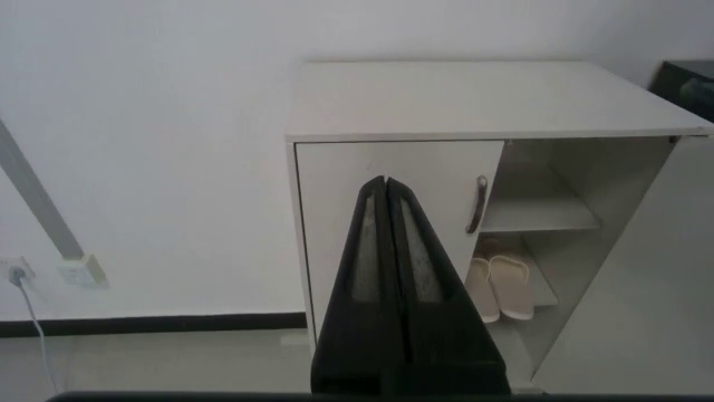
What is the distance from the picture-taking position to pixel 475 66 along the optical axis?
55.7 centimetres

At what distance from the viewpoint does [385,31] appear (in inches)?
22.26

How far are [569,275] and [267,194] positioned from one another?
582 millimetres

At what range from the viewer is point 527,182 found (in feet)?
2.17

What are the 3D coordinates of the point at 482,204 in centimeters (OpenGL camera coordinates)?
(14.9, 0.1, -43.0)

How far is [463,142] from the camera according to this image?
1.268 feet

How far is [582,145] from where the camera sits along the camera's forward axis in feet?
1.99

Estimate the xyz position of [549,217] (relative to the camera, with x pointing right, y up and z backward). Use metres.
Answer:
(0.315, -0.019, -0.595)

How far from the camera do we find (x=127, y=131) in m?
0.64

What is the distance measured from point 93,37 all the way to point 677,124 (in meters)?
0.79

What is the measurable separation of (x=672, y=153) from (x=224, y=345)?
975mm

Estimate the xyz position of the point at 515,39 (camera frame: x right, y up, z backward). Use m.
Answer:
(0.256, 0.265, -0.583)

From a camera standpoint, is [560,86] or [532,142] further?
[532,142]

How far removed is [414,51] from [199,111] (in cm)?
37.2

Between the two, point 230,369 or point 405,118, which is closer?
point 405,118

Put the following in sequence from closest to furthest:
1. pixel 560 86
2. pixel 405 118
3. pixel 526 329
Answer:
1. pixel 405 118
2. pixel 560 86
3. pixel 526 329

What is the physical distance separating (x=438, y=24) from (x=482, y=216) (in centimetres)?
31.7

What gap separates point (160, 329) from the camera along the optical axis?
95.2cm

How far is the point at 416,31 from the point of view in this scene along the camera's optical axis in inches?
22.38

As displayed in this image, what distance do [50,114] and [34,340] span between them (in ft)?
2.25

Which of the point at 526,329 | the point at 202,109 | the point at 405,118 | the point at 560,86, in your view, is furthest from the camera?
the point at 526,329

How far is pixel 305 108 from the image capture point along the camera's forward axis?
416 mm

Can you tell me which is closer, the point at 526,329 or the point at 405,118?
the point at 405,118
